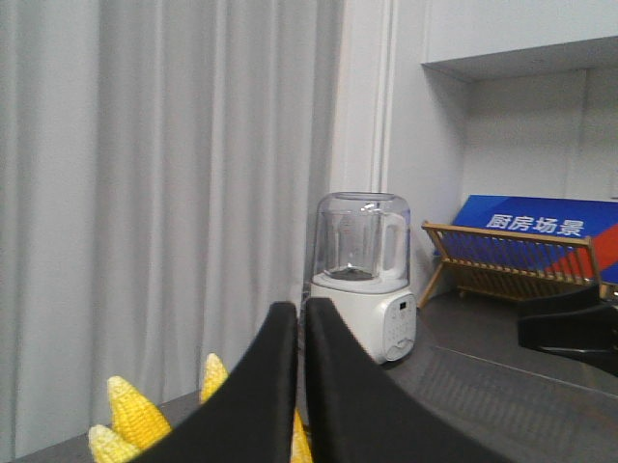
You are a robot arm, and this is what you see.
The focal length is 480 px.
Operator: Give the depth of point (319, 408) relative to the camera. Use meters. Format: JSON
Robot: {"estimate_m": 0.088}
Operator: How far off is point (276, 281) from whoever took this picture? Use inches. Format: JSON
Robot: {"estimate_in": 40.1}
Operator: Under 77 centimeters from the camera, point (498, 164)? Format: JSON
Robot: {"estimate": false}
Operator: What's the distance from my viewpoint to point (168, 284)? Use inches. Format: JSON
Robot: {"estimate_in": 32.7}
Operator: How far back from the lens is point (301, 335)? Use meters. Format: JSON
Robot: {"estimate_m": 0.817}
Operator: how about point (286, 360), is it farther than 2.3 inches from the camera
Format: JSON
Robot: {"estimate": true}
